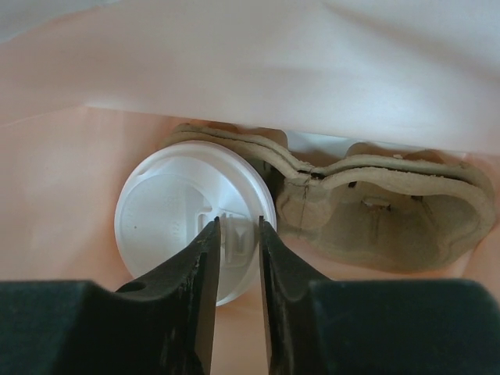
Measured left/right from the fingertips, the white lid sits 22mm to the left.
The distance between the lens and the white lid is 143mm.
